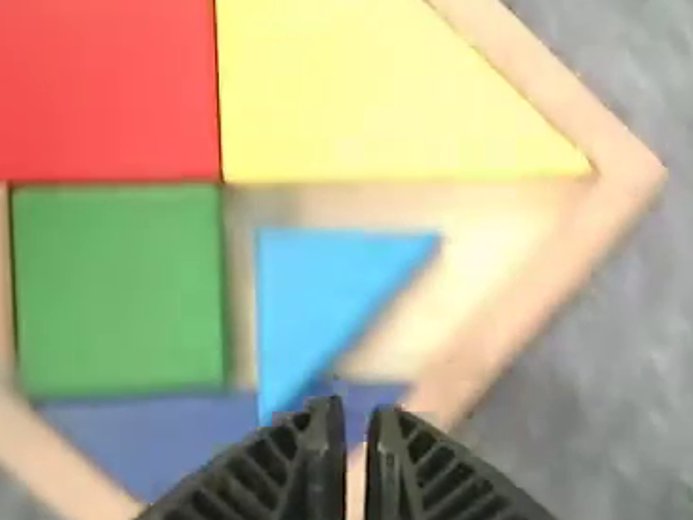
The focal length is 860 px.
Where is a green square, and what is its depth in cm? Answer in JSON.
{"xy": [117, 265], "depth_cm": 15.3}
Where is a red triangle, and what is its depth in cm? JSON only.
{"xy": [79, 79], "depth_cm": 15.4}
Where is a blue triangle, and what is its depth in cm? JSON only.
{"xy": [324, 280], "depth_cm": 16.0}
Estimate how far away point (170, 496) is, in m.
0.10
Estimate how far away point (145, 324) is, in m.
0.15
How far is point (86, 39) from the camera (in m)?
0.15
